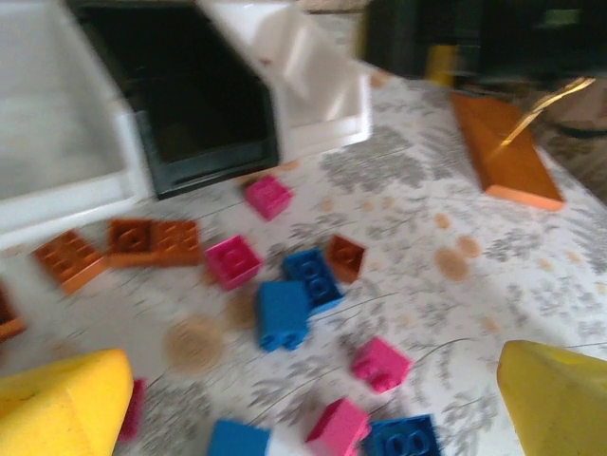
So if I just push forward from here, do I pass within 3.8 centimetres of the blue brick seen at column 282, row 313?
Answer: No
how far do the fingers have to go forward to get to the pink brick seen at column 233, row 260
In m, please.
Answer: Roughly 0.172 metres ahead of the tips.
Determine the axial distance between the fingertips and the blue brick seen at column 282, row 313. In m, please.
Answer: About 0.134 metres along the axis.
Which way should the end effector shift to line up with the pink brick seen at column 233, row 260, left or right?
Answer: My answer: left.
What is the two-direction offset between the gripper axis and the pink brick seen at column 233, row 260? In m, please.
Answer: The gripper should go 0.058 metres left and 0.073 metres down.
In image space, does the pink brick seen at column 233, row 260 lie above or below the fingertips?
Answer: In the camera image, the pink brick seen at column 233, row 260 is above the fingertips.
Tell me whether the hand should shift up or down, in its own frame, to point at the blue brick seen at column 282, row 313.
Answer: In the gripper's own frame, pointing straight at the blue brick seen at column 282, row 313 requires the gripper to move down.
